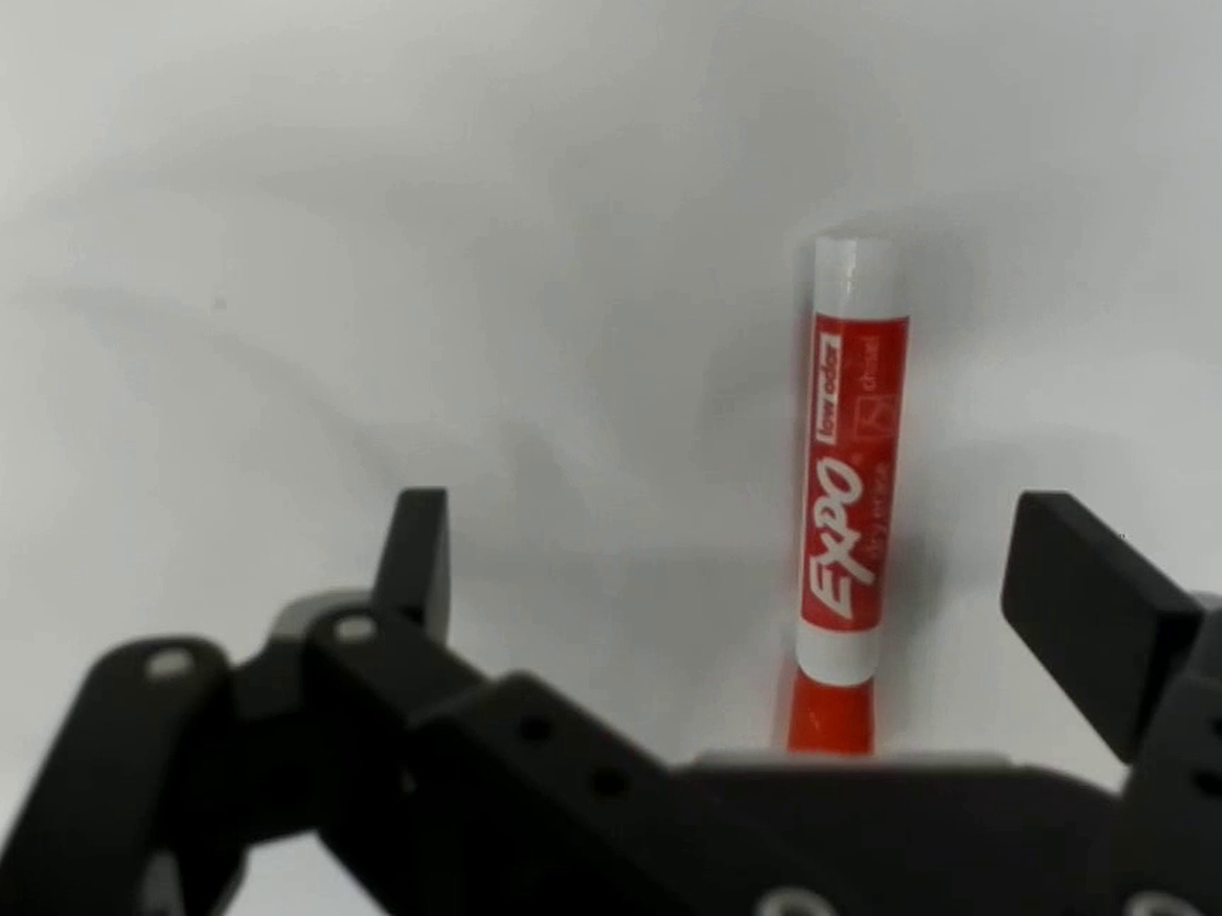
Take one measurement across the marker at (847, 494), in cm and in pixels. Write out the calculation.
Actual size ≈ 1.7 cm
Edges: (804, 492), (893, 498)
Size in pixels = √((893 - 804)² + (498 - 492)²) = 89 px
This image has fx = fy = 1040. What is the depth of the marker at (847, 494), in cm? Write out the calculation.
Distance = focal length · actual size / size in pixels = 1040 · 1.7 / 89 = 19.9 cm
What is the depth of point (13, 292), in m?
0.215
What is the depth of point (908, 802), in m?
0.092
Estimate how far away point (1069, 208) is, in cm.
20.7
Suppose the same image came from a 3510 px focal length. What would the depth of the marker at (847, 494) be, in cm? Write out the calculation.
Distance = focal length · actual size / size in pixels = 3510 · 1.7 / 89 = 67.0 cm
